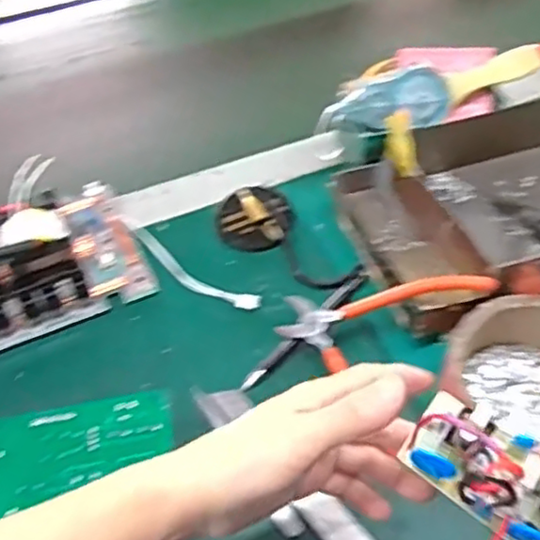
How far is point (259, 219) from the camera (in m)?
0.560
